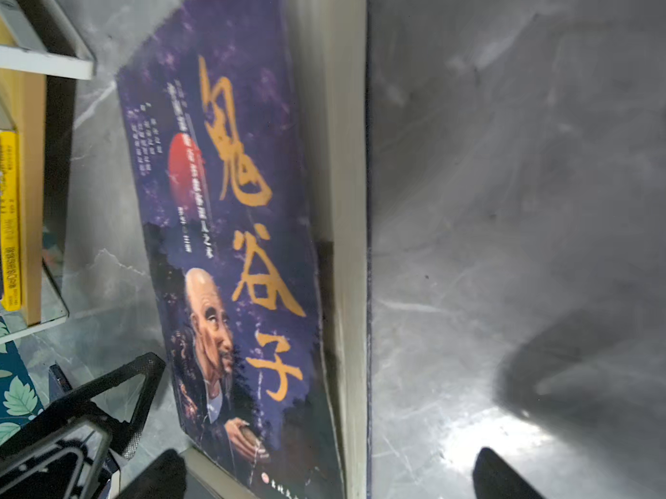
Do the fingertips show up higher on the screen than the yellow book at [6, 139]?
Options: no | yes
no
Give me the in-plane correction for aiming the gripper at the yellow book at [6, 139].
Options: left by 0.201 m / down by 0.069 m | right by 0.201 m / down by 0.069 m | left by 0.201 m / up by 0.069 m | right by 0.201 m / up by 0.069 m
left by 0.201 m / up by 0.069 m
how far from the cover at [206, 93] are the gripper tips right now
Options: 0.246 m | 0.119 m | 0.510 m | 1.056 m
0.119 m
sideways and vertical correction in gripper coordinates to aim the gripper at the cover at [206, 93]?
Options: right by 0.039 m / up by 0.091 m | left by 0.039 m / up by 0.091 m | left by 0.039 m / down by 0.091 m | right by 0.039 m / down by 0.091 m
left by 0.039 m / up by 0.091 m
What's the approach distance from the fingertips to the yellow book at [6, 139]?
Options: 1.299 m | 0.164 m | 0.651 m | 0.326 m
0.164 m
